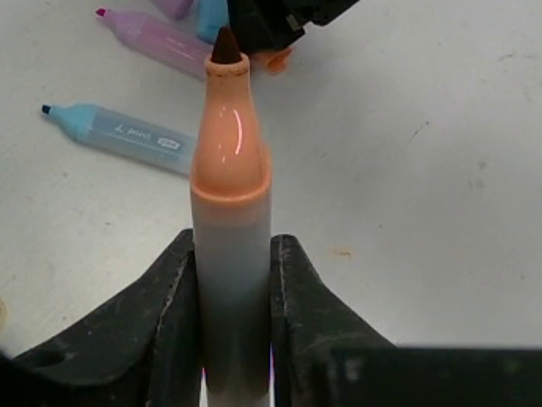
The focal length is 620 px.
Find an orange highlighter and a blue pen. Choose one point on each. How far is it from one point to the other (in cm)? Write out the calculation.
Orange highlighter: pixel (231, 165), depth ≈ 10.1 cm
Blue pen: pixel (106, 129), depth ≈ 36.1 cm
Difference in the image plane ≈ 9.1 cm
Depth difference = 36.1 - 10.1 = 26.0 cm
Straight-line distance = √(difference in the image plane² + depth difference²) = √(9.1² + 26.0²) = 27.5 cm
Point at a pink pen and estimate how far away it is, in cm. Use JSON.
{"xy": [140, 32], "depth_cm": 39.1}
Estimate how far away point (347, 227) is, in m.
0.39
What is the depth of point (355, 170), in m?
0.41
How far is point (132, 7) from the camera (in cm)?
41.1
